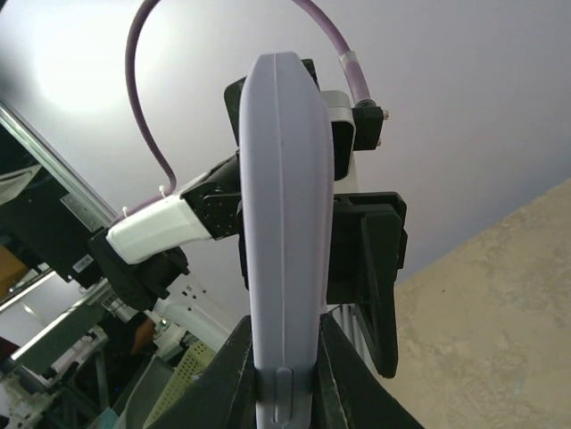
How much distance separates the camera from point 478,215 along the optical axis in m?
0.711

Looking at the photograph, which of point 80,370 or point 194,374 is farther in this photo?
point 80,370

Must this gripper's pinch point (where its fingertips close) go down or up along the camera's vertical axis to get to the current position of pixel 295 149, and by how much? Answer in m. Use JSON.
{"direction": "up", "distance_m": 0.042}

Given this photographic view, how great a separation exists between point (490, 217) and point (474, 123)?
196 mm

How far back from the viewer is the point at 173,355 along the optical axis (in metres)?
1.339

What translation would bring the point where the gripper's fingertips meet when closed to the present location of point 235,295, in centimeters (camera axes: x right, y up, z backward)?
(-12.5, -17.0, -76.5)

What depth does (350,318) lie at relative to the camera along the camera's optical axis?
753mm

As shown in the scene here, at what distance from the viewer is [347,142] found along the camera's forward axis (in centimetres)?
16.6

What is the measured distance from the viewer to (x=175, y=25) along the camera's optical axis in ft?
2.147

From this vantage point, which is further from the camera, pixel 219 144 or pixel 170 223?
pixel 219 144

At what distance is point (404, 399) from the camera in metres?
0.496

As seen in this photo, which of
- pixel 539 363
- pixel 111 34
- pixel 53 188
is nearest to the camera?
pixel 539 363

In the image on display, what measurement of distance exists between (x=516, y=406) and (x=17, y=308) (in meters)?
4.457

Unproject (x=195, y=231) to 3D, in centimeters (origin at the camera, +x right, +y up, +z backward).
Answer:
(-9.2, -2.0, -35.9)

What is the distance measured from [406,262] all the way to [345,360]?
75.4 centimetres

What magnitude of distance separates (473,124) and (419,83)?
0.130 metres

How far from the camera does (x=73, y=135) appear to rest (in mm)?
763

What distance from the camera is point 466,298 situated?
567mm

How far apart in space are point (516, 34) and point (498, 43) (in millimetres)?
30

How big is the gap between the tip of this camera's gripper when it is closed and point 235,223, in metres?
0.225

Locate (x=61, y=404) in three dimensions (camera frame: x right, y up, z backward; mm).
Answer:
(-1922, -1639, -2956)

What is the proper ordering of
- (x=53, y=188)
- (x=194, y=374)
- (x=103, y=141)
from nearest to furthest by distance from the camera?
(x=103, y=141) → (x=53, y=188) → (x=194, y=374)

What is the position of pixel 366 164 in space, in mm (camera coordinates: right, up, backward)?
(163, 96, -707)

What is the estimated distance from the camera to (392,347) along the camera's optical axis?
149mm

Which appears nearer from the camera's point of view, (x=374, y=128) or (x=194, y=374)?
(x=374, y=128)

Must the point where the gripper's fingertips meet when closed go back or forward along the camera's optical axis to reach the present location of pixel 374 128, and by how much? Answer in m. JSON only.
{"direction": "forward", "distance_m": 0.077}
